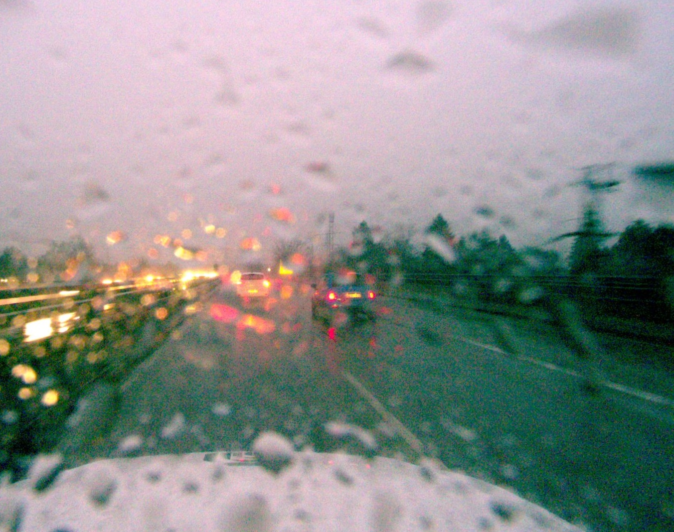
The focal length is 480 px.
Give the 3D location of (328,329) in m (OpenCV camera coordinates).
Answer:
(-0.36, 1.75, 13.85)

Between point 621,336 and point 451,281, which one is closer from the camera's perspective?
point 621,336

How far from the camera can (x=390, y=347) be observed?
14050 millimetres

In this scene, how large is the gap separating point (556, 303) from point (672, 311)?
148 inches

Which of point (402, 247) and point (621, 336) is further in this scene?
point (402, 247)

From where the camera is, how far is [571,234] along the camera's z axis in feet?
78.6

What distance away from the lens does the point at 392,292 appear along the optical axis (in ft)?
47.0

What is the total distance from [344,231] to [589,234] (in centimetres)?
1449

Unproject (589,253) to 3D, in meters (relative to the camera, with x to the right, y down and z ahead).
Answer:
(10.68, -0.53, 24.17)

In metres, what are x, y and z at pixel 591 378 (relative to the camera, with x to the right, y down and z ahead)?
(3.33, 1.52, 7.47)

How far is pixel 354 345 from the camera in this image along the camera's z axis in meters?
14.0

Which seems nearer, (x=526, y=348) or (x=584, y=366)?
(x=584, y=366)

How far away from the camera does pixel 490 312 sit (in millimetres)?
18173

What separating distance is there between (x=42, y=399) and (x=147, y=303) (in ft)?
28.6

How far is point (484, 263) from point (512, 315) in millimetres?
6345

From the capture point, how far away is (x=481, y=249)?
126 feet

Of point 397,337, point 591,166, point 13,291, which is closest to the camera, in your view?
point 13,291

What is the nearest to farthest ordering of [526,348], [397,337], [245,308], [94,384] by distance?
[94,384] → [526,348] → [397,337] → [245,308]

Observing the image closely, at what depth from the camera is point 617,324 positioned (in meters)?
13.1

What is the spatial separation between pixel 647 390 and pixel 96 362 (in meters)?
7.53

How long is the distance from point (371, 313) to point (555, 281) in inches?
310

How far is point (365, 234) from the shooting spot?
46.7 ft

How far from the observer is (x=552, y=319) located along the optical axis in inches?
601
